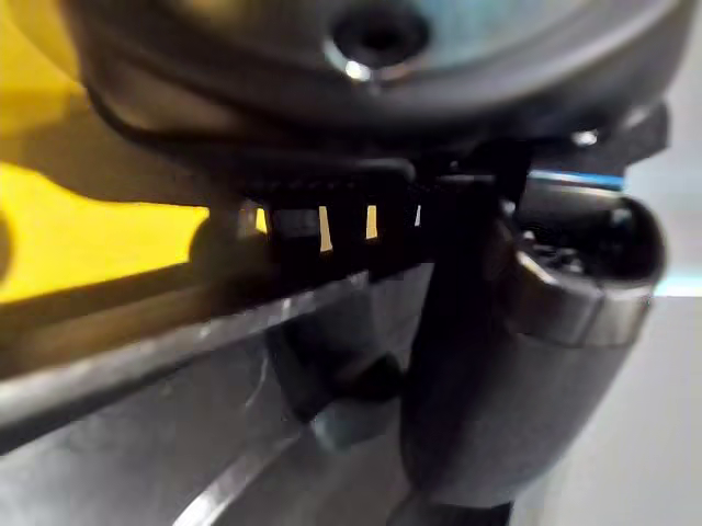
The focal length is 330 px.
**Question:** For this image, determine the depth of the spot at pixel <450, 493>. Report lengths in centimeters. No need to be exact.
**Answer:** 7

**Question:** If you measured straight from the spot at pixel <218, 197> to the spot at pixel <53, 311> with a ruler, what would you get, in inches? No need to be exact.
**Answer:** 2

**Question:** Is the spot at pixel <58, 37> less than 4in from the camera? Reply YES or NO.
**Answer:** YES

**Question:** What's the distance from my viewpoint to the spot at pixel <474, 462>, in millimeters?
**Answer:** 65

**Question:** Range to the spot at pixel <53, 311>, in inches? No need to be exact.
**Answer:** 3

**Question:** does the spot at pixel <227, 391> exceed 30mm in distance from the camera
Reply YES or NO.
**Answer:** YES

